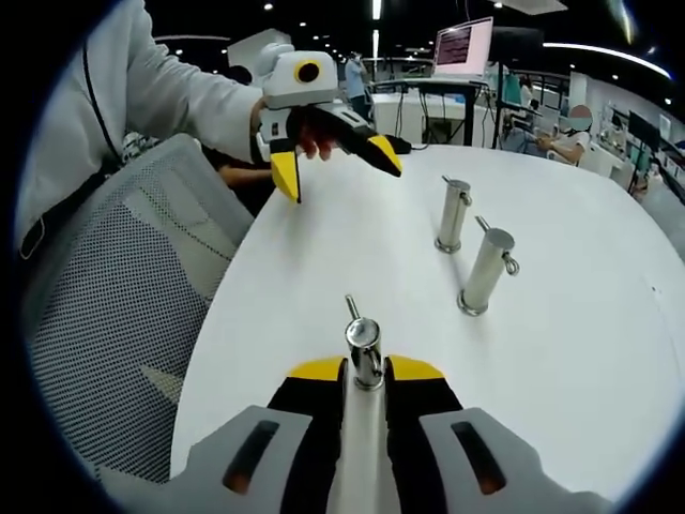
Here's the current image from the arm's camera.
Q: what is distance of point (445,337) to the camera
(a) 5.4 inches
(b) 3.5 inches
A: (a)
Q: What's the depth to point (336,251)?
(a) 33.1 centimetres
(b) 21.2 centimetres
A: (b)
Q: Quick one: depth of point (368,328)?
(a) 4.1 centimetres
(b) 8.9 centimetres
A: (b)
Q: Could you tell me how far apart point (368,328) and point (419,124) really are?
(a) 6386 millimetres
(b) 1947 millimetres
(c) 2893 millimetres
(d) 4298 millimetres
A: (b)
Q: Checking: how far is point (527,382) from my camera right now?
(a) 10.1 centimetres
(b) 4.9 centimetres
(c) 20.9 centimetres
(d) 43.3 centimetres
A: (a)
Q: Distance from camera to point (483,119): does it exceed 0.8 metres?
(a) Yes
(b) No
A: (a)
